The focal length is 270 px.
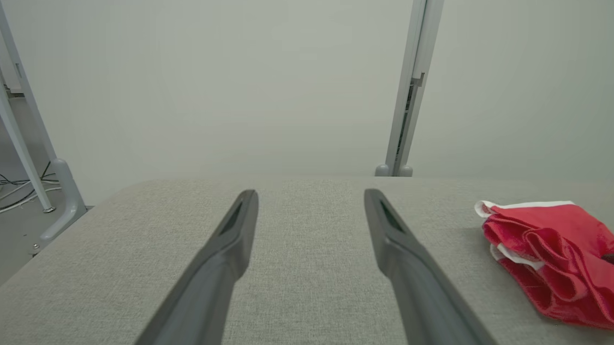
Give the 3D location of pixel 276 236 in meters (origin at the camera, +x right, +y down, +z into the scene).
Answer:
(-0.034, 0.072, 0.302)

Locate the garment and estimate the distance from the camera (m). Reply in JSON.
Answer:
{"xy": [557, 253], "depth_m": 0.192}

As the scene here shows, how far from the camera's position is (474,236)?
0.297 metres

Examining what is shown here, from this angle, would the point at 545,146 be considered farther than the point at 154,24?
Yes

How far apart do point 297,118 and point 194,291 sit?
705mm

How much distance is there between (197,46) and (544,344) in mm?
789

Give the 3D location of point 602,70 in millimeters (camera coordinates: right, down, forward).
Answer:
(812, -283, 672)

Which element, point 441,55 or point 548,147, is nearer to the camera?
point 441,55

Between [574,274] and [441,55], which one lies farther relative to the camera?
[441,55]

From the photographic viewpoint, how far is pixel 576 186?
443mm

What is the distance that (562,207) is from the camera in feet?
0.926

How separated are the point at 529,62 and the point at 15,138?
5.206ft

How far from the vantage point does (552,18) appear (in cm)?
61.9

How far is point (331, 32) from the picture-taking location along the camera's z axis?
0.647m

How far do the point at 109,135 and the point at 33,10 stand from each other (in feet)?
1.088

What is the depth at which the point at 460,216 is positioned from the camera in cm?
33.5

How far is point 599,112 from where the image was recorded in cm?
72.5

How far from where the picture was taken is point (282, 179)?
0.445 m
